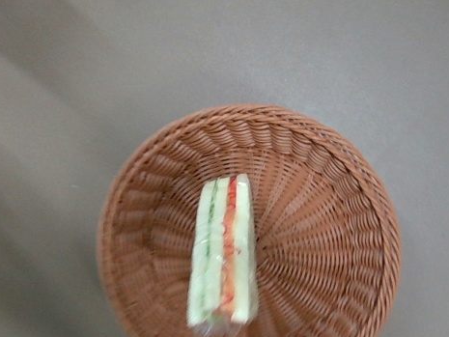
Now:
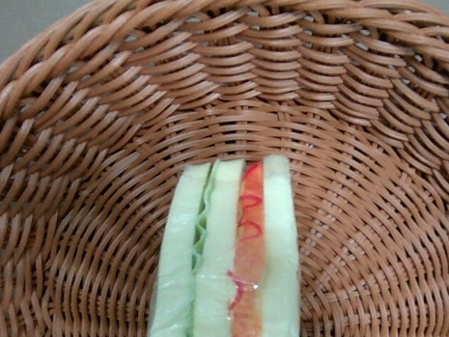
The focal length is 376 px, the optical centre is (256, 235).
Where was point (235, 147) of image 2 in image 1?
[228, 170]
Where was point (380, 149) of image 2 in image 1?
[297, 163]
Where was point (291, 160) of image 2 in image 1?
[256, 173]
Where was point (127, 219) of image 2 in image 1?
[184, 208]
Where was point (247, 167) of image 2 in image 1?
[230, 180]
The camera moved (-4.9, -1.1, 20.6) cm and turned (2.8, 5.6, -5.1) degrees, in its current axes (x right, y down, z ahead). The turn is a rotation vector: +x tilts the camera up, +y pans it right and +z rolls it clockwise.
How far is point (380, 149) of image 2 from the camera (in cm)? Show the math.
Match in image 1: (297, 163)
Lens distortion: small
With the camera's turn undone = (297, 163) rotated by (-2.8, -5.6, 5.1) degrees = (265, 185)
Disparity in x = 265 − 380 = -115 px
Pixels from centre = 265 − 256 = 9 px
Depth = (focal length × move right − pixels from centre × move ahead) / disparity = (376 × (-4.9) − 9 × 20.6) / (-115) = (-1842.4 − 185.4) / (-115) = -2027.8 / (-115) = 17.6 cm
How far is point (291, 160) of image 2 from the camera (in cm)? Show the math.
Match in image 1: (256, 173)
Lens distortion: small
With the camera's turn undone = (256, 173) rotated by (-2.8, -5.6, 5.1) degrees = (224, 190)
Disparity in x = 224 − 291 = -67 px
Pixels from centre = 224 − 256 = -32 px
Depth = (focal length × move right − pixels from centre × move ahead) / disparity = (376 × (-4.9) − (-32) × 20.6) / (-67) = (-1842.4 − (-659.2)) / (-67) = -1183.2 / (-67) = 17.7 cm
